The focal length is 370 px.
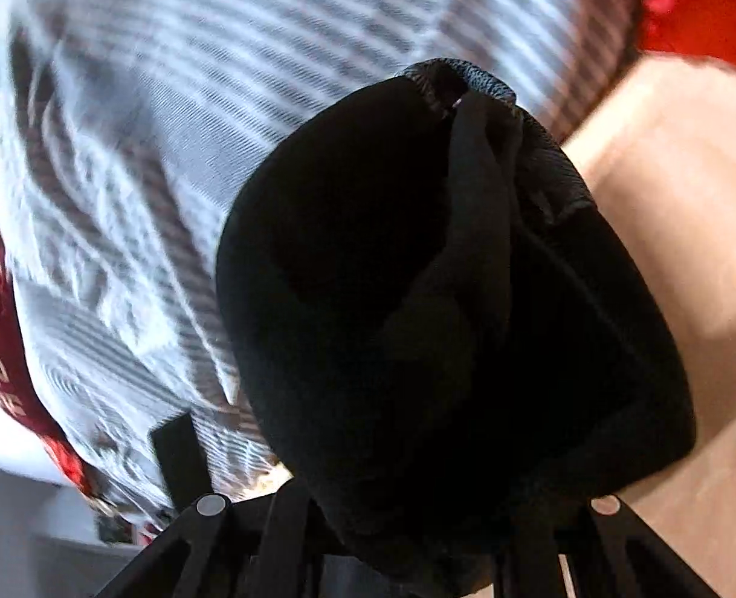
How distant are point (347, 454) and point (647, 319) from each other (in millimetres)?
130

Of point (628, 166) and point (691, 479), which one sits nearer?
point (691, 479)

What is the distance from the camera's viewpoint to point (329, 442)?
63mm

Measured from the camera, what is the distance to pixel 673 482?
0.12 m

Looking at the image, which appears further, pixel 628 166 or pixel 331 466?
pixel 628 166

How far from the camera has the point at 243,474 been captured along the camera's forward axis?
0.55 m

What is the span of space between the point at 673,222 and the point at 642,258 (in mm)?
27

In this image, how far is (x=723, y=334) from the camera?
114 millimetres

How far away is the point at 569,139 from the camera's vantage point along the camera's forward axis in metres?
0.21

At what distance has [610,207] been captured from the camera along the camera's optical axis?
0.598 feet

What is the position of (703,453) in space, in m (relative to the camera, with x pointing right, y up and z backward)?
(0.153, -0.073, -0.110)

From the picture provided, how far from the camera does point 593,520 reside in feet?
0.19

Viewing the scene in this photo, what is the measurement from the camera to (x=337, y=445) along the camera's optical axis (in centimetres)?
6.2

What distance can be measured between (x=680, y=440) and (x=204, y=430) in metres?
0.53

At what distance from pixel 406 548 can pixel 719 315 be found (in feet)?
0.56

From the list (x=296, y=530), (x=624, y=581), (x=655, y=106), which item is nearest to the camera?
(x=624, y=581)

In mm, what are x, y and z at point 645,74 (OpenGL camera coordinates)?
(170, 146, -157)

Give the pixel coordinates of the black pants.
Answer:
(413, 320)
